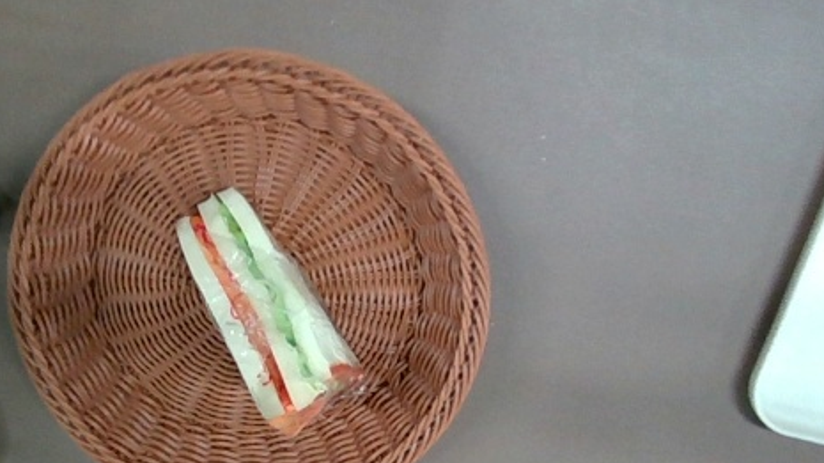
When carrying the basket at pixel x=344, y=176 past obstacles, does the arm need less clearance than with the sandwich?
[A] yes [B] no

[B]

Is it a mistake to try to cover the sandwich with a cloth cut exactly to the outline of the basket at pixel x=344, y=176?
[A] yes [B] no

[B]

